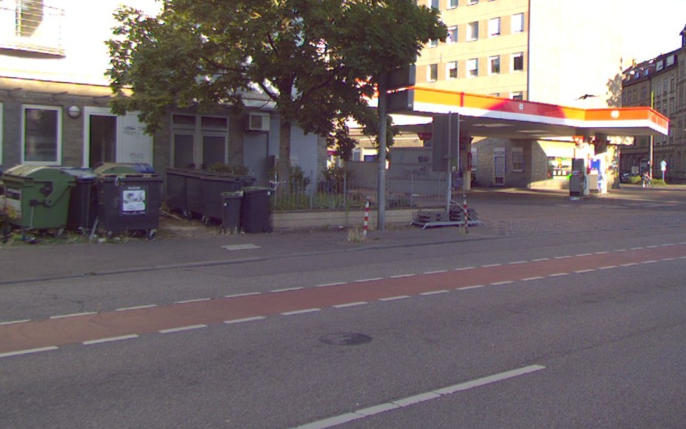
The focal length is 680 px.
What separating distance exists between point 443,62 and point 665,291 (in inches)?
1846

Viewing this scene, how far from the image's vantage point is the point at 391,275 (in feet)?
33.8

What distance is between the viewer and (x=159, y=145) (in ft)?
70.0

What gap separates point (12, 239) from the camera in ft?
45.0

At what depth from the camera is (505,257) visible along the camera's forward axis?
1250cm

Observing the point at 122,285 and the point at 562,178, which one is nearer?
the point at 122,285

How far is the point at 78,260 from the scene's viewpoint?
12038mm

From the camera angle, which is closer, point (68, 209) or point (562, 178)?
point (68, 209)

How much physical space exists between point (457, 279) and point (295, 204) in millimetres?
7911

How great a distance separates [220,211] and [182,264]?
4.74 meters

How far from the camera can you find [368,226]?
17503 mm

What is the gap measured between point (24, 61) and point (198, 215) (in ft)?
20.3

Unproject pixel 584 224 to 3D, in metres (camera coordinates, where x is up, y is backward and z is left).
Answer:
(-0.30, -19.73, -7.13)

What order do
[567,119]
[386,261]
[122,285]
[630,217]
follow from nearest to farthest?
[122,285] → [386,261] → [630,217] → [567,119]

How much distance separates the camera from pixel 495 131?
43391 millimetres

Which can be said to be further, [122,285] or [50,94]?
[50,94]

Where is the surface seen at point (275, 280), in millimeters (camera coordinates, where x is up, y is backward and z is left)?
(-912, -9992, 956)

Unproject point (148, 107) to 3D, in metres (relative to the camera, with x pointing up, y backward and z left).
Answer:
(2.62, -17.23, 4.88)

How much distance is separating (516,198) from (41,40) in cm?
2083

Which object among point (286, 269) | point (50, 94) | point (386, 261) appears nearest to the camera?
point (286, 269)

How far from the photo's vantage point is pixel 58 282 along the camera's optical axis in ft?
33.5

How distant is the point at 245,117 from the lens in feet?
75.7

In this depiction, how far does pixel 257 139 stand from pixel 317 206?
285 inches
